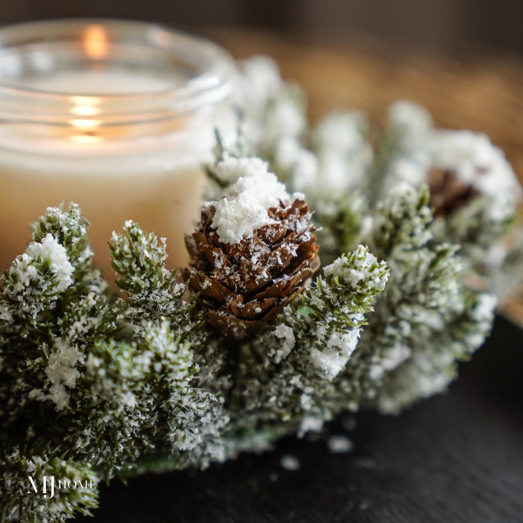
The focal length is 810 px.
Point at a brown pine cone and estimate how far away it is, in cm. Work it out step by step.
Pixel: (251, 270)
Opposite edges: (200, 308), (313, 225)
Size in the image = sqrt((313 - 200)^2 + (308 - 225)^2) = 140 px
Real size: about 3.6 cm
Distance = focal length * real size / size in the image = 810 * 3.6 / 140 = 20.8 cm
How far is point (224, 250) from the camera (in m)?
0.204
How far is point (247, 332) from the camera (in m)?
0.218
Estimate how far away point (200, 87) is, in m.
0.259
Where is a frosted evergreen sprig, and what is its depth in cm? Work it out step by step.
Pixel: (305, 349)
Opposite edges: (239, 443), (373, 257)
Size in the image = sqrt((373 - 239)^2 + (443 - 257)^2) = 229 px
Real size: about 5.9 cm
Distance = focal length * real size / size in the image = 810 * 5.9 / 229 = 20.9 cm
